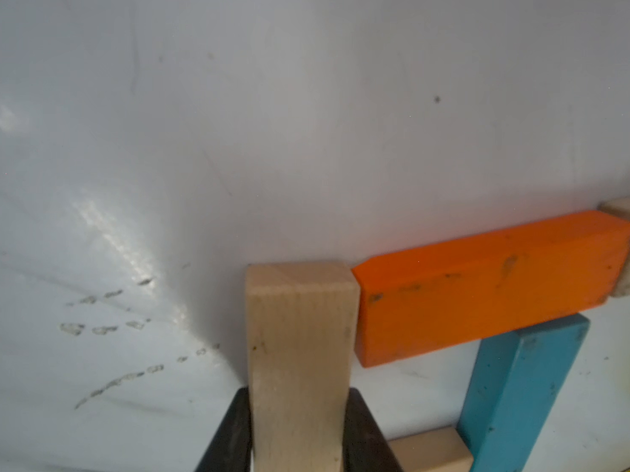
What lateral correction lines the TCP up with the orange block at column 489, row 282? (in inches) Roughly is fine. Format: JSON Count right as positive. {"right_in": 2}
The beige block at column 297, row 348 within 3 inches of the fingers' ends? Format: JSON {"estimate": true}
